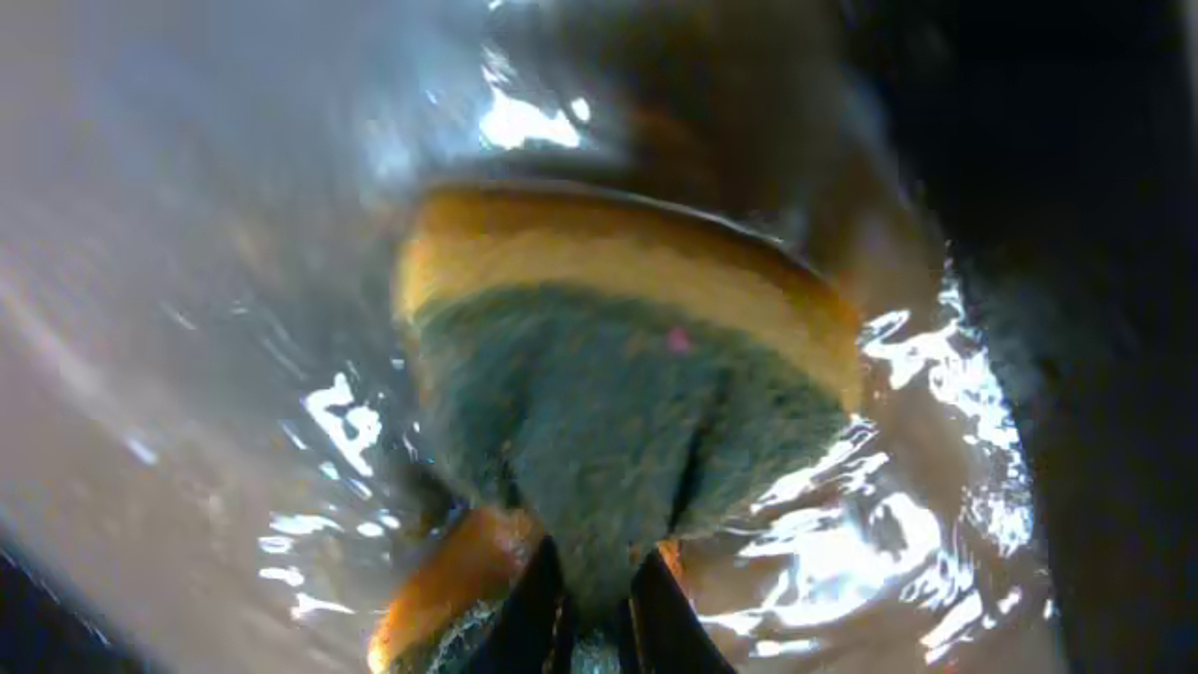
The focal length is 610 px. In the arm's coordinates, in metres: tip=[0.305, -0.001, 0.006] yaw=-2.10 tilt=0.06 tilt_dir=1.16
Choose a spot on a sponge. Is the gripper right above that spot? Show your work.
Sponge: at (618, 395)
Spot straight below the gripper: (592, 557)
Offset right in the picture ≈ 0.003 m
Offset up in the picture ≈ 0.028 m
Picture right, in the arm's axes = (cos(yaw), sin(yaw)) = (cos(-2.10), sin(-2.10)) = (-0.505, -0.863)
Picture up, in the arm's axes = (-sin(yaw), cos(yaw)) = (0.863, -0.505)
Move = offset right * picture right + offset up * picture up = 0.003 * (-0.505, -0.863) + 0.028 * (0.863, -0.505) = (0.023, -0.017) m
Goal = tip + move = (0.305, -0.001) + (0.023, -0.017) = (0.328, -0.018) m
Length of the move = sqrt(0.023^2 + (-0.017)^2) = 0.029 m
Lined up (within 0.02 m)? 0.029 >= 0.02, so no
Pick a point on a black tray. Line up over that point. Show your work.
Black tray: at (1077, 281)
Spot straight below the gripper: (592, 557)
Offset right in the picture ≈ 0.065 m
Offset up in the picture ≈ 0.044 m
Picture right, in the arm's axes = (cos(yaw), sin(yaw)) = (cos(-2.10), sin(-2.10)) = (-0.505, -0.863)
Picture up, in the arm's axes = (-sin(yaw), cos(yaw)) = (0.863, -0.505)
Move = offset right * picture right + offset up * picture up = 0.065 * (-0.505, -0.863) + 0.044 * (0.863, -0.505) = (0.005, -0.078) m
Goal = tip + move = (0.305, -0.001) + (0.005, -0.078) = (0.310, -0.079) m
Length of the move = sqrt(0.005^2 + (-0.078)^2) = 0.078 m
Lined up before moving (within 0.02 m)? 0.078 >= 0.02, so no
